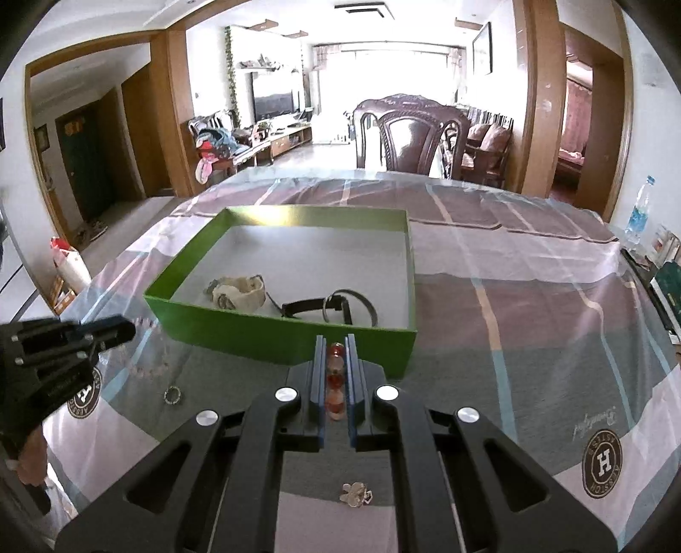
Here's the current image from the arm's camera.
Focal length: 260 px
The depth of the point at x=235, y=165 is 2.70 meters.
The distance from the camera to the point at x=141, y=197 exceeds that to the point at x=504, y=454 by 3.13 meters.
Looking at the point at x=324, y=474 and the point at x=438, y=391, the camera sits closer to the point at x=324, y=474.
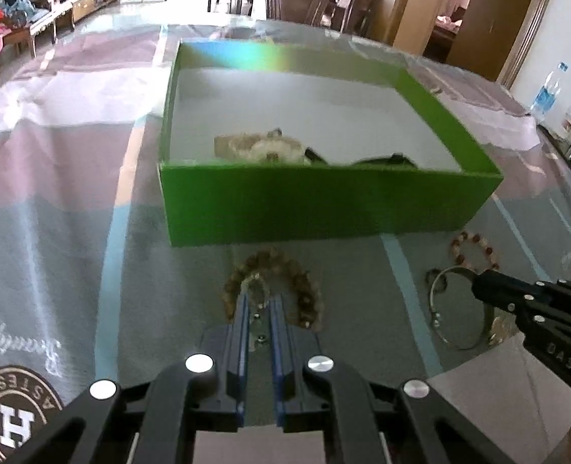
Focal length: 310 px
The depth of the point at x=303, y=53 is 0.30 meters.
The distance from the camera to the point at x=232, y=66 exceeds that to the point at x=235, y=356 by 0.22 meters.
Looking at the point at x=137, y=110 and the point at x=250, y=236, the camera sits closer to the point at x=250, y=236.
